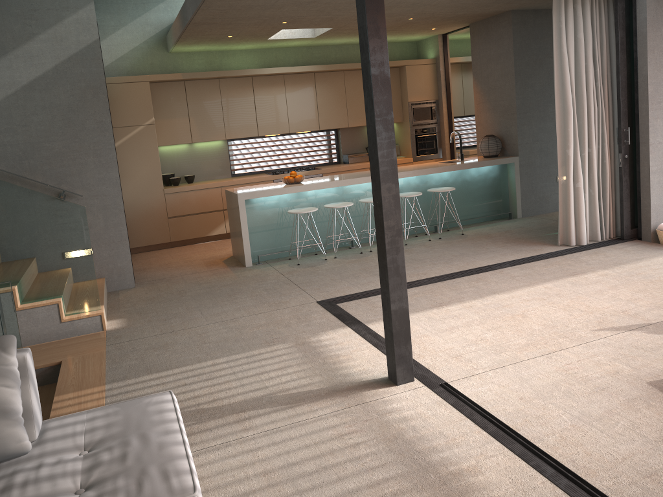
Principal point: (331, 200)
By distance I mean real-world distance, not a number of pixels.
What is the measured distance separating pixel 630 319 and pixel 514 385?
1.42 metres

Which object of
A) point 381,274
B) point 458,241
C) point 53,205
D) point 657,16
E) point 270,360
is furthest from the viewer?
point 458,241

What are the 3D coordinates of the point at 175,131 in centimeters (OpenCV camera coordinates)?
(-237, -106, 869)

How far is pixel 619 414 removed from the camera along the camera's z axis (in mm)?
2995

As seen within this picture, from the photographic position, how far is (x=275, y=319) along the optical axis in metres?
4.95

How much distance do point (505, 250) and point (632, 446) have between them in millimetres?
3913

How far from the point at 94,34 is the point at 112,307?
2891 millimetres

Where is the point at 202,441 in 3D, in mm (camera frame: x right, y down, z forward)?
(-696, 1300, 3083)

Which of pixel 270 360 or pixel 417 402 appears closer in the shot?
pixel 417 402

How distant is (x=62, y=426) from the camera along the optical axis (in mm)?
2581

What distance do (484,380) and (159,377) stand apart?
218 cm

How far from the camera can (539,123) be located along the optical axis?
8.33 metres

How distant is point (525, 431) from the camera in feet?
9.58

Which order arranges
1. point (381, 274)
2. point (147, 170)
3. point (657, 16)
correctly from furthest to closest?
1. point (147, 170)
2. point (657, 16)
3. point (381, 274)

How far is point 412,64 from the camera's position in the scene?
385 inches

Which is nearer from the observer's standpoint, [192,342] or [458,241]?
[192,342]

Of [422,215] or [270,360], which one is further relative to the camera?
[422,215]

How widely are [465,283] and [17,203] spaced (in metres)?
4.07

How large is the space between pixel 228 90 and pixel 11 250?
4736 millimetres

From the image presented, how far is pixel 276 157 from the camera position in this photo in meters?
9.86

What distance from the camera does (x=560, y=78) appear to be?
6.28 m

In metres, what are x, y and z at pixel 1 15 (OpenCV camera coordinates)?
(-3.34, -1.87, 5.79)

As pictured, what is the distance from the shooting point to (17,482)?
2142 millimetres
